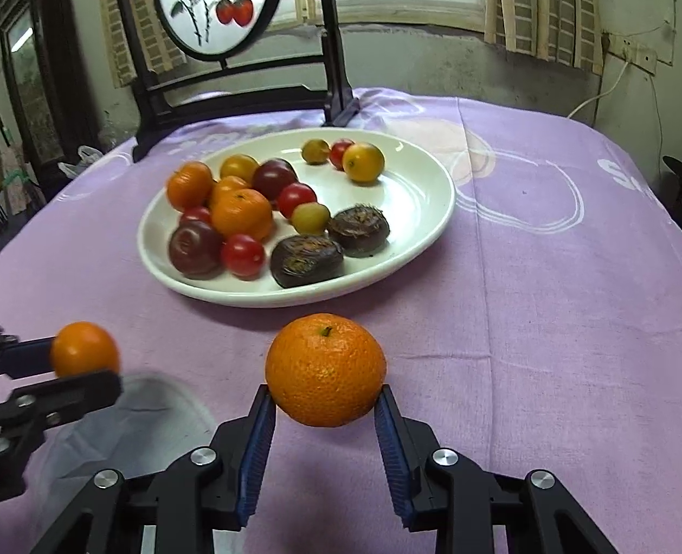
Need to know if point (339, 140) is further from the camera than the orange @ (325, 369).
Yep
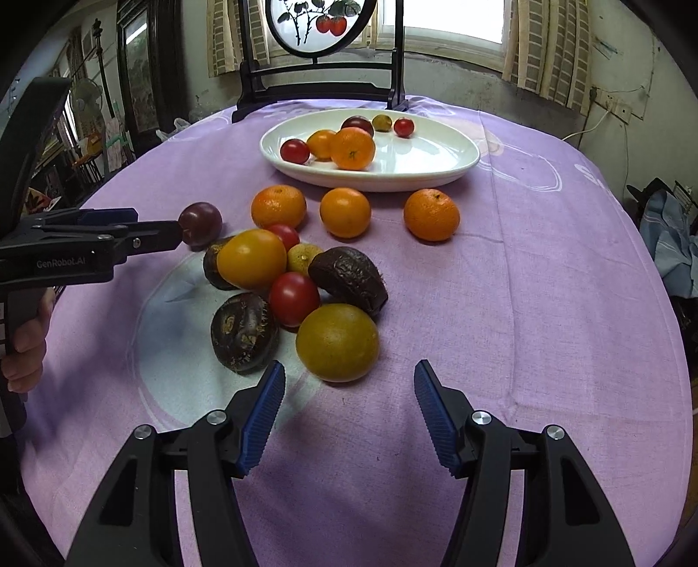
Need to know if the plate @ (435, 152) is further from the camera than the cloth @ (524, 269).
Yep
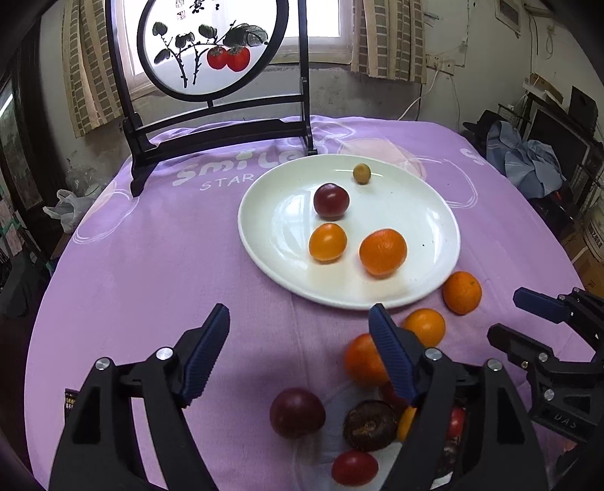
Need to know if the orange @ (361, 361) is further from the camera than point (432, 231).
Nope
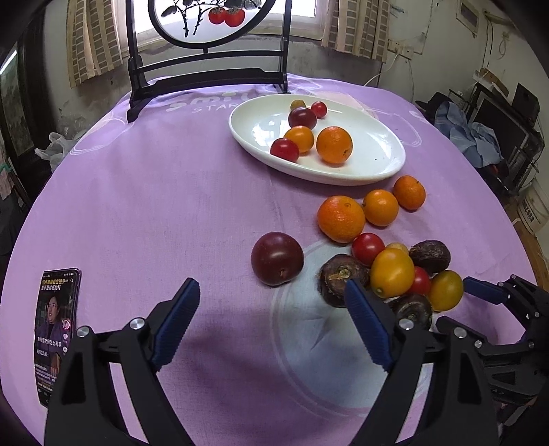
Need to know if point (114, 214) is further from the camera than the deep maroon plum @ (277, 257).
Yep
